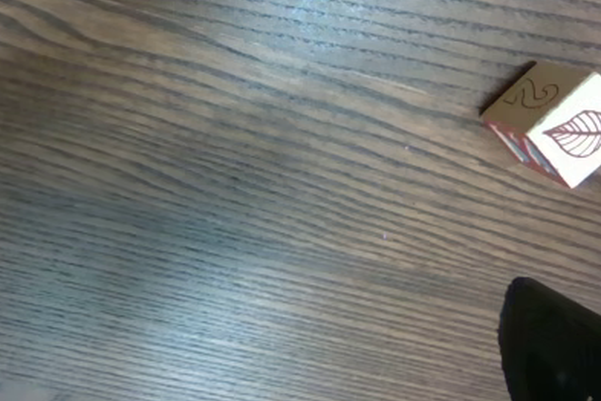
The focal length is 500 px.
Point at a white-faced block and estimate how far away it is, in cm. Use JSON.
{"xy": [562, 121], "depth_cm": 16.4}
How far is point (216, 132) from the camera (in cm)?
18.9
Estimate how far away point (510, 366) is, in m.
0.090
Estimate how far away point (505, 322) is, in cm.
9.2
